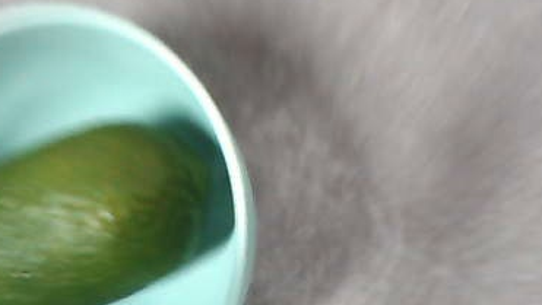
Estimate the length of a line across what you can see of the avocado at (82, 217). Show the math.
Physical size: about 4.9 cm
Endpoints: (52, 140), (116, 300)
Size in the image = sqrt((116 - 52)^2 + (300 - 140)^2) = 172 px
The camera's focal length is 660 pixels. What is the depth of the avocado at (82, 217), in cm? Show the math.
Distance = focal length * physical size / size in the image = 660 * 4.9 / 172 = 18.8 cm
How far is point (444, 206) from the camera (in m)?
0.195
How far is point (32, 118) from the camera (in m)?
0.218
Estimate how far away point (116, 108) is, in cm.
21.5
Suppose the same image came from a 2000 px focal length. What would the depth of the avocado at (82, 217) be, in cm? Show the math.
Distance = focal length * physical size / size in the image = 2000 * 4.9 / 172 = 57.0 cm
